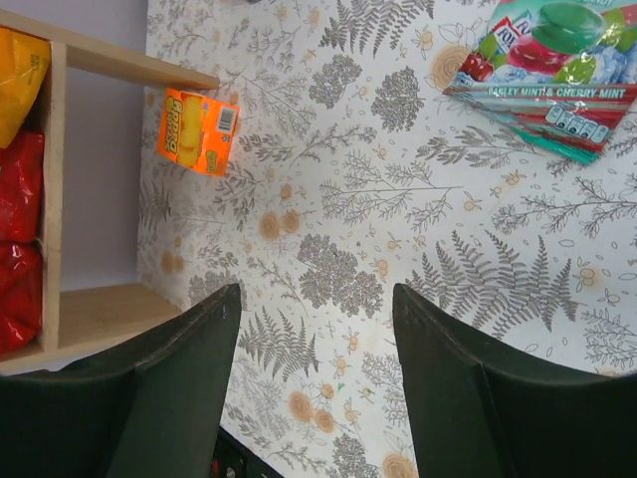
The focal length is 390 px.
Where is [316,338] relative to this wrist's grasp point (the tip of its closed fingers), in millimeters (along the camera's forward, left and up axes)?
(333, 2, -98)

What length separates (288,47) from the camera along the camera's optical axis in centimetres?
48.8

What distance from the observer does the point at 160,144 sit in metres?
0.622

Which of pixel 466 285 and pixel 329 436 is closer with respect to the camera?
pixel 466 285

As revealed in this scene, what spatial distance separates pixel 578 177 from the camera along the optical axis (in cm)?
29.9

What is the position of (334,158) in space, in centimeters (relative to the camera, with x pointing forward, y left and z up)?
(45.0, -1.8, 9.7)

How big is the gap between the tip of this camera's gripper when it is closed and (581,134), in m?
0.250

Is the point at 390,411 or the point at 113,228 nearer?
the point at 390,411

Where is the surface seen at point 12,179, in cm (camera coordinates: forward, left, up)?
(44.0, 34.9, 7.2)

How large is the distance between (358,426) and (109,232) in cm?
58.9

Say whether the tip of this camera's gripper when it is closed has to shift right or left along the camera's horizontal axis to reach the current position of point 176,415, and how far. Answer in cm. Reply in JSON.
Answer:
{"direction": "left", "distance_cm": 2.9}

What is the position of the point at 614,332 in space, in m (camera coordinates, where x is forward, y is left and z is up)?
(0.289, -0.221, -0.066)

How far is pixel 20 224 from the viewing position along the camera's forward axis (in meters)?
0.454

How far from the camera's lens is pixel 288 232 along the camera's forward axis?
50.4cm

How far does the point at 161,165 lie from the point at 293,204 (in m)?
0.338

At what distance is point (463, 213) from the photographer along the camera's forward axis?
1.175ft

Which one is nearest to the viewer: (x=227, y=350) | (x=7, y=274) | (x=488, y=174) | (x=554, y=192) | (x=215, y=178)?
(x=227, y=350)

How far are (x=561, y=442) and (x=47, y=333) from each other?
0.587 meters

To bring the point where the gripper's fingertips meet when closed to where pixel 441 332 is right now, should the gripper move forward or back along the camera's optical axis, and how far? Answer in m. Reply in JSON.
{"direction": "back", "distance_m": 0.054}

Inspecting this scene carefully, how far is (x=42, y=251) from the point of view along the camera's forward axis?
1.578ft

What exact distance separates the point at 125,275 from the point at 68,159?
243 mm

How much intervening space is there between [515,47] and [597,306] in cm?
20.7

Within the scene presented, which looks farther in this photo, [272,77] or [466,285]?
[272,77]

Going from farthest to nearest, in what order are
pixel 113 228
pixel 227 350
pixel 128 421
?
pixel 113 228, pixel 227 350, pixel 128 421

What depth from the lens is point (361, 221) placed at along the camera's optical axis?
16.93 inches

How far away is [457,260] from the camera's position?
1.194ft

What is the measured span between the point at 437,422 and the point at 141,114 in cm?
80.4
